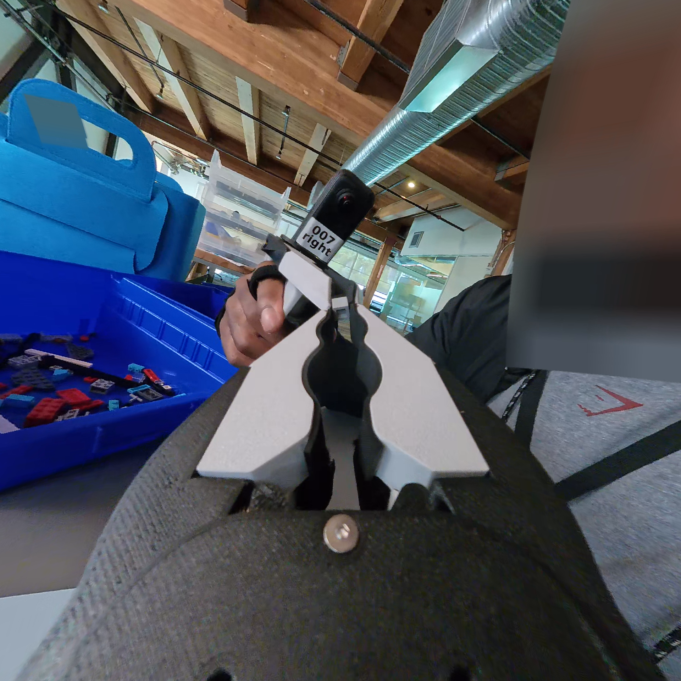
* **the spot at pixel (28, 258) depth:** 34.7 cm
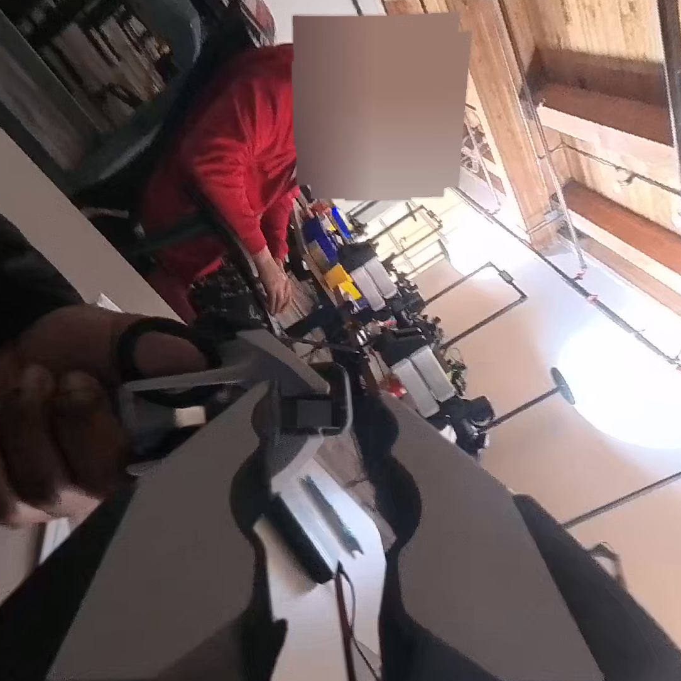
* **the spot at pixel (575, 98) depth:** 525.5 cm
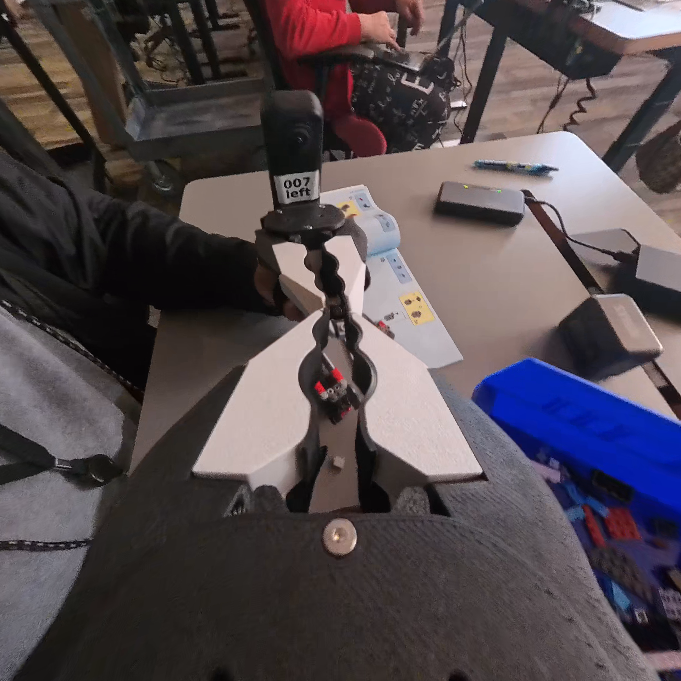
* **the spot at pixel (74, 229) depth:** 31.8 cm
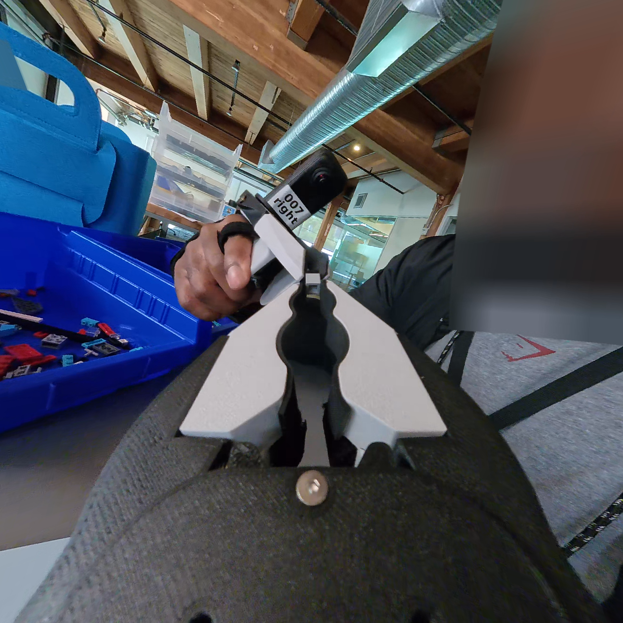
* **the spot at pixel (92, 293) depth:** 36.4 cm
